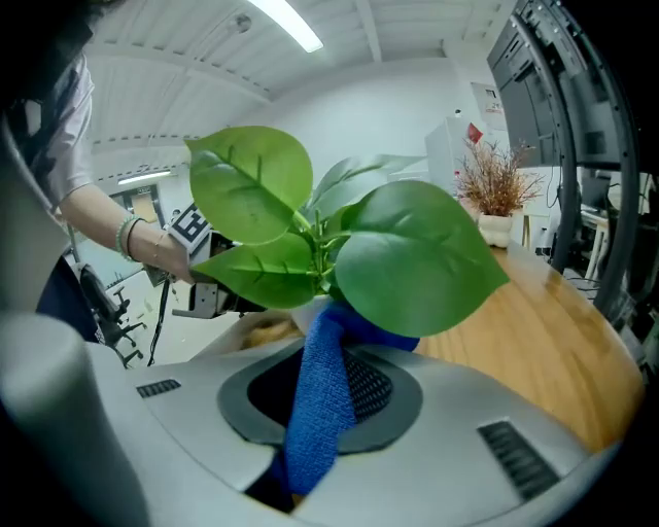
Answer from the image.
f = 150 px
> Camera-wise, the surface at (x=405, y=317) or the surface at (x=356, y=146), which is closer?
The surface at (x=405, y=317)
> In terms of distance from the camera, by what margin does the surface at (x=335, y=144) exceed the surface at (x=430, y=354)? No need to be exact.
153 centimetres
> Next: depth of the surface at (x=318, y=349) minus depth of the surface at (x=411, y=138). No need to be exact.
-126 centimetres
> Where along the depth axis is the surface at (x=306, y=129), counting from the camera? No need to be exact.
167 centimetres
